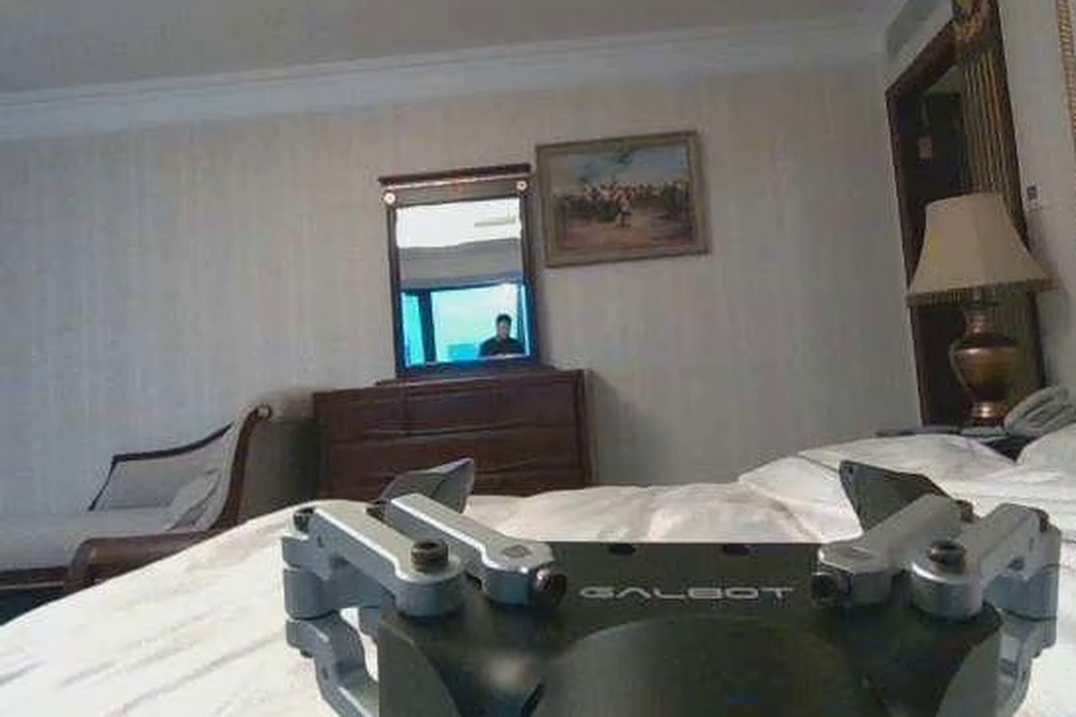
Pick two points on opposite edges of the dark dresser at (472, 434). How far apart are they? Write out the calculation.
Physical size ~ 112.3 cm
Edge pixels: (321, 446), (586, 426)
Size in the image = sqrt((586 - 321)**2 + (446 - 426)**2) = 266 px
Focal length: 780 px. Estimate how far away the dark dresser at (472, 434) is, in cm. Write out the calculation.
Distance = focal length * physical size / size in the image = 780 * 112.3 / 266 = 329.3 cm
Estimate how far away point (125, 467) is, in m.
3.610
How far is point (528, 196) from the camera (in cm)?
377.5
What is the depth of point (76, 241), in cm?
380.2
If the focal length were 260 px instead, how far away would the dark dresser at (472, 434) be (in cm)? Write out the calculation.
Distance = focal length * physical size / size in the image = 260 * 112.3 / 266 = 109.8 cm
